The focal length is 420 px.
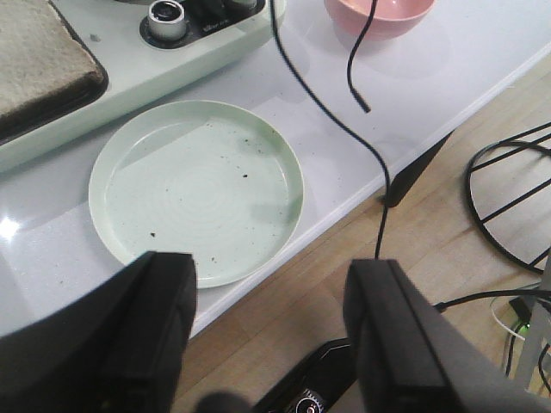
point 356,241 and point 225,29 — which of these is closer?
point 225,29

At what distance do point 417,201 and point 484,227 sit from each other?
8.24 inches

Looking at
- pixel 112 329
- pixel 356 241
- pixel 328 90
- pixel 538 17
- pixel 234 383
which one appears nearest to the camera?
pixel 112 329

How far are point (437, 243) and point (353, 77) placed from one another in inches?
37.00

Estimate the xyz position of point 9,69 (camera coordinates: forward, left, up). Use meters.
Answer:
(0.335, 0.210, 0.093)

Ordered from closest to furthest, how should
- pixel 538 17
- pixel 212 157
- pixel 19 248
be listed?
pixel 19 248 → pixel 212 157 → pixel 538 17

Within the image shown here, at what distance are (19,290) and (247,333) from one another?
32.05 inches

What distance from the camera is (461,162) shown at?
1.437 m

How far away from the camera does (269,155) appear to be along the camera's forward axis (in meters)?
0.413

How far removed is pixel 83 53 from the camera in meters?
0.350

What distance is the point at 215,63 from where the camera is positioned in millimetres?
416

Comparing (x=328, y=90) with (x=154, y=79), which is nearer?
(x=154, y=79)

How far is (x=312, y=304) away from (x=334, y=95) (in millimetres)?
791

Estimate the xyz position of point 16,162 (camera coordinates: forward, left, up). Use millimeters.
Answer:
(345, 210, 20)

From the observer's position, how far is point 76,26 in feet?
1.267

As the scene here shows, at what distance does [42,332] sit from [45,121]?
12.12 inches

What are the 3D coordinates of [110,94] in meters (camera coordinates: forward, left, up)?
(0.357, 0.139, 0.078)

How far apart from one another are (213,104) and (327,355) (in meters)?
0.781

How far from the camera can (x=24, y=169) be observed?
37.8 cm

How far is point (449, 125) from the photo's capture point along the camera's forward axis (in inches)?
18.52

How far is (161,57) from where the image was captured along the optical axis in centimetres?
38.2

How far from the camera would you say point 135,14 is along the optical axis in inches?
15.79

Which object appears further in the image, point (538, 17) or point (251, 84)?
point (538, 17)
